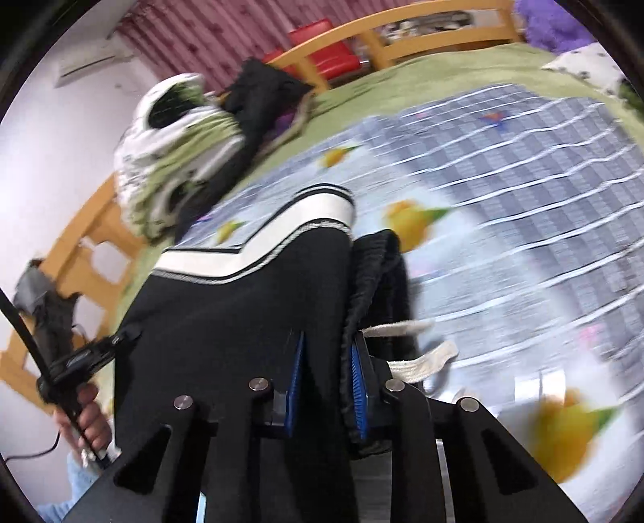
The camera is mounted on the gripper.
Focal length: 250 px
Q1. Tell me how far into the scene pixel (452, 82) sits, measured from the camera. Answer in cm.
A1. 41.6 centimeters

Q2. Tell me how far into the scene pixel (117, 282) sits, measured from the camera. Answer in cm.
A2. 71.9 centimeters

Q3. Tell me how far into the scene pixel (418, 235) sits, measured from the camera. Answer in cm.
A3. 22.6 centimeters

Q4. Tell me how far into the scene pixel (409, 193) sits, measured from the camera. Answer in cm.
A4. 26.3 centimeters

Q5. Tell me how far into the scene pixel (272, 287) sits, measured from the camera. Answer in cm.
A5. 15.8 centimeters

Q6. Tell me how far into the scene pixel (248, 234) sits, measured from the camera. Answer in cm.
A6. 39.2 centimeters

